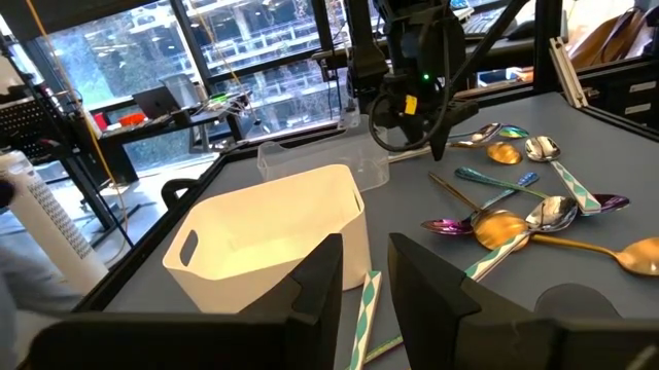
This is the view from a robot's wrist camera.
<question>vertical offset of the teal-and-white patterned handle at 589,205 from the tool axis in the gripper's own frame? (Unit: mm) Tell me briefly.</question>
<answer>Shift 71 mm down.</answer>
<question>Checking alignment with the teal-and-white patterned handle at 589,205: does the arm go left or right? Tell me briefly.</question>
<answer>Right, that's it.</answer>
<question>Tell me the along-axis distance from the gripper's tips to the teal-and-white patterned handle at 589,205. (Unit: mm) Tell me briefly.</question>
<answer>205 mm along the approach axis.</answer>
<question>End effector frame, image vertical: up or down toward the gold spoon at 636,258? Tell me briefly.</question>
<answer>The answer is down.</answer>
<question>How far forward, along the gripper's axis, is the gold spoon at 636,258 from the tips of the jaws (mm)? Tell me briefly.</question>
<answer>138 mm.</answer>
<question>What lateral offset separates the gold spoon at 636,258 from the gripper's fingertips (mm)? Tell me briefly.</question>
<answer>Estimate: 238 mm right.</answer>
